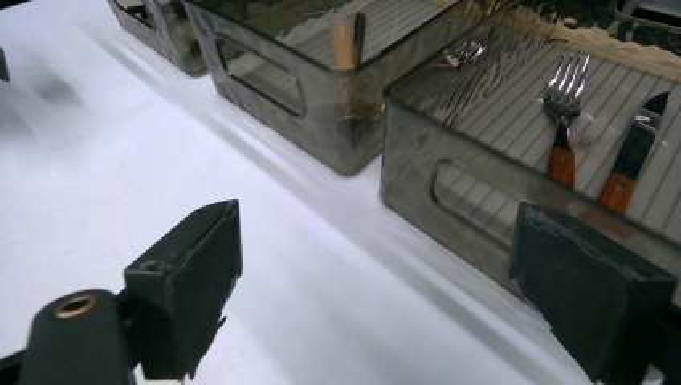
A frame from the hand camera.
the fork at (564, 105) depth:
10.0 inches
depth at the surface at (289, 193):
8.5 inches
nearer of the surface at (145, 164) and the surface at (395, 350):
the surface at (395, 350)
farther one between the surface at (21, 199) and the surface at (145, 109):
the surface at (145, 109)
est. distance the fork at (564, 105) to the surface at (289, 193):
8.2 inches
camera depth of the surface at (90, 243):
7.9 inches
